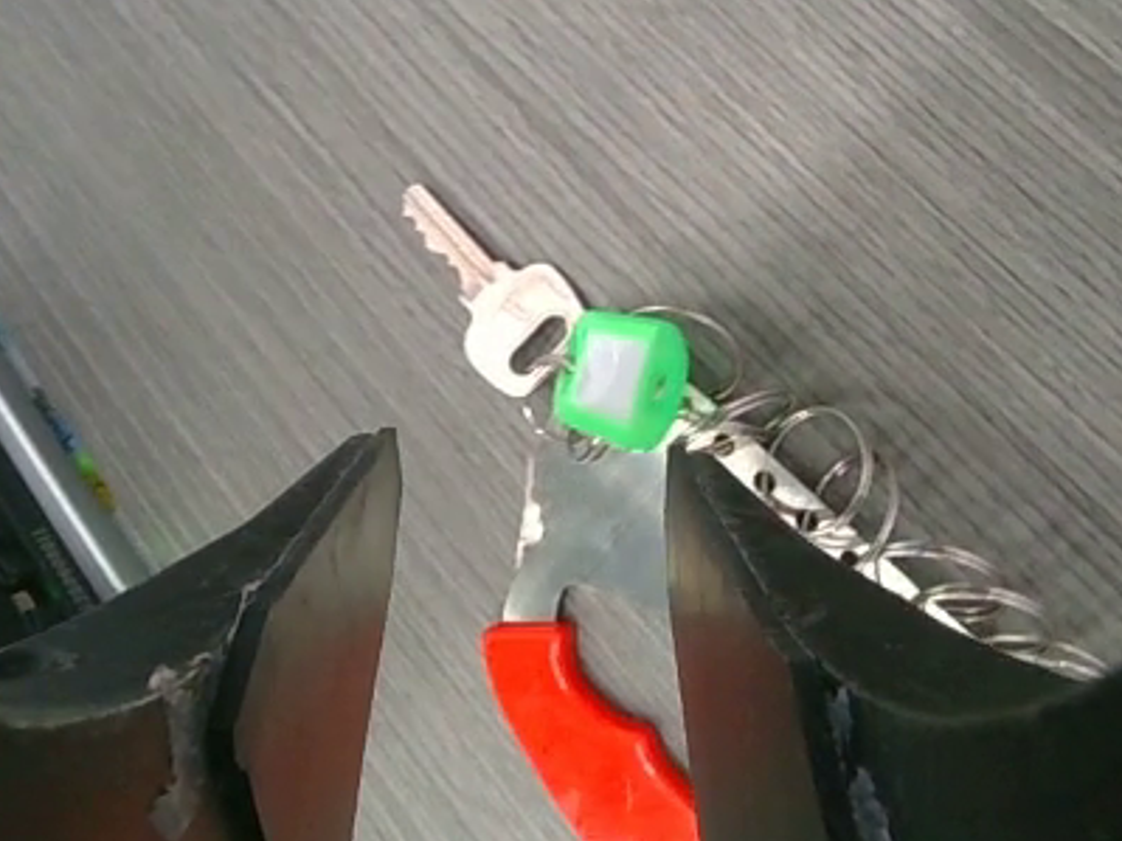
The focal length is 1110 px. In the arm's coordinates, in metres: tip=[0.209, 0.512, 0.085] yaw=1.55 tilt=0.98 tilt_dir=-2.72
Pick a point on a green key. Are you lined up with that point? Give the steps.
Green key: pixel (620, 389)
Spot straight below the gripper: (715, 430)
Offset right in the picture ≈ -0.008 m
Offset up in the picture ≈ 0.008 m
Picture right, in the arm's axes = (cos(yaw), sin(yaw)) = (cos(1.55), sin(1.55)) = (0.021, 1.000)
Picture up, in the arm's axes = (-sin(yaw), cos(yaw)) = (-1.000, 0.021)
Move = offset right · picture right + offset up · picture up = -0.008 · (0.021, 1.000) + 0.008 · (-1.000, 0.021) = (-0.008, -0.008) m
New position = tip + move = (0.209, 0.512) + (-0.008, -0.008) = (0.201, 0.504) m
Length of the move = √((-0.008)² + (-0.008)²) = 0.011 m
Lined up (within 0.02 m)? 0.011 < 0.02, so yes
